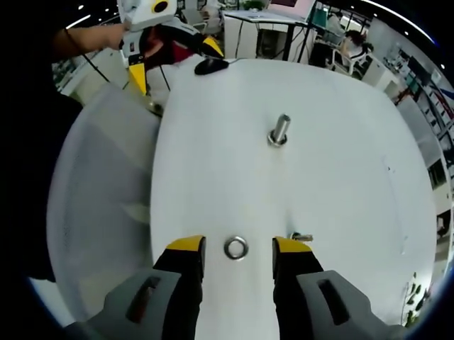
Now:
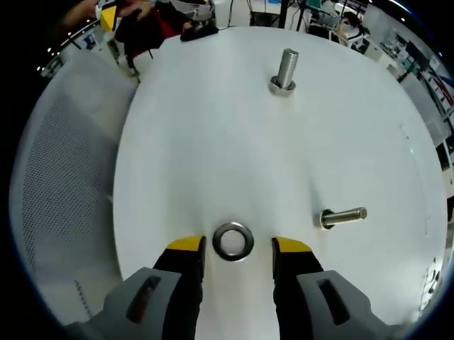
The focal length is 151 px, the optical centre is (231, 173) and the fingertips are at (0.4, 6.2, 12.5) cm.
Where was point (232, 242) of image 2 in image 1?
[235, 248]
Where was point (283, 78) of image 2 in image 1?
[277, 135]
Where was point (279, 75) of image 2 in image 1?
[275, 131]
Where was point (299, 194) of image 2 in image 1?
[279, 221]
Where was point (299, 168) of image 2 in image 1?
[280, 204]
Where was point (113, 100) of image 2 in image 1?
[141, 136]
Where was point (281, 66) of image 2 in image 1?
[277, 125]
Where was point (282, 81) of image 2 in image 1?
[277, 137]
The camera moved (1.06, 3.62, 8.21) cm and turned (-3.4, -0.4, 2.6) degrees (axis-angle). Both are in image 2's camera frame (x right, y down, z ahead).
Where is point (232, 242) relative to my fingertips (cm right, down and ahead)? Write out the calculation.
Same point in image 1: (235, 248)
Lens distortion: small
Corrected for the turn = (235, 248) rotated by (3.4, 0.4, -2.6) degrees = (239, 237)
Disparity in x = 239 - 232 = 7 px, too small to triangulate
Depth ≈ 11.9 cm
Right of the camera ≈ 0.1 cm
Down from the camera ≈ 5.9 cm
Offset = (right, down, depth) - fingertips = (0.1, 5.9, 11.9) - (0.4, 6.2, 12.5) = (-0.3, -0.3, -0.6) cm
Between the fingers? yes
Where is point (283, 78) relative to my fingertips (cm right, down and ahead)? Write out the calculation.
Same point in image 1: (277, 135)
Lens distortion: too large to triangulate
Depth ≈ 15.1 cm
Right of the camera ≈ 6.3 cm
Down from the camera ≈ -11.6 cm
Offset = (right, down, depth) - fingertips = (6.3, -11.6, 15.1) - (0.4, 6.2, 12.5) = (5.9, -17.8, 2.6) cm
Between the fingers? no
